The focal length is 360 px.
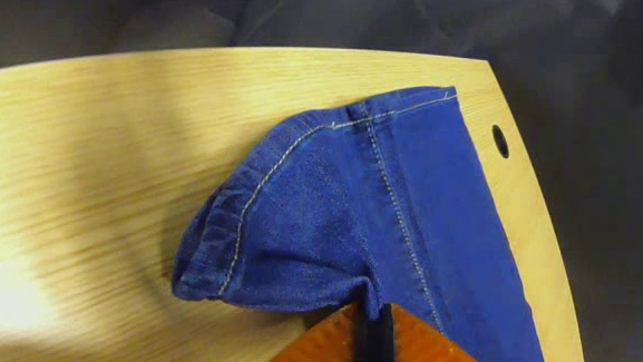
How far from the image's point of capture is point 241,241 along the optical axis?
155 mm

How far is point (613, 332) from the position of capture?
0.54 m

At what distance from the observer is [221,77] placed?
0.651 feet

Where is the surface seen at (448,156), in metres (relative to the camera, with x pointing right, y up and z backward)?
(0.128, 0.028, -0.343)

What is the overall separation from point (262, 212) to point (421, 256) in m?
0.15

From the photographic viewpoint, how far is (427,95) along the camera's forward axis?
34.7cm

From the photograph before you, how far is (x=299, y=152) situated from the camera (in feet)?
0.65

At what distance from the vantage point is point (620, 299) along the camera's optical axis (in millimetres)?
528

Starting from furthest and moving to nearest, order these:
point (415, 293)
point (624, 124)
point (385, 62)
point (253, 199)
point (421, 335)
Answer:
point (624, 124), point (385, 62), point (415, 293), point (253, 199), point (421, 335)

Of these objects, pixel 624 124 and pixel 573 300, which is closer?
pixel 624 124

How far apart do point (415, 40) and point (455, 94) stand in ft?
1.21

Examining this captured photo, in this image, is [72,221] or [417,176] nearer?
[72,221]

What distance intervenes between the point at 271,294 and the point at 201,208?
5.3cm

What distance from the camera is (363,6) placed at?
0.66m

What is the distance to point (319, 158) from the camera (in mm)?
207

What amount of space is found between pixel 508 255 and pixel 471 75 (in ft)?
1.15

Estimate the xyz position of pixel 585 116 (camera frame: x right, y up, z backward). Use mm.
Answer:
(498, 135, -531)

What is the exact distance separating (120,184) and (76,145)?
30 mm

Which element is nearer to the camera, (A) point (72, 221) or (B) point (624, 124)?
(A) point (72, 221)

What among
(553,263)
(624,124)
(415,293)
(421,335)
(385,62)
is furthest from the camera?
(553,263)

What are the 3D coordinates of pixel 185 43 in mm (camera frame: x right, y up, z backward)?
(-341, 364, -762)

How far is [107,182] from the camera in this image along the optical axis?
0.460ft

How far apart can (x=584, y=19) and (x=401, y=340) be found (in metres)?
0.69
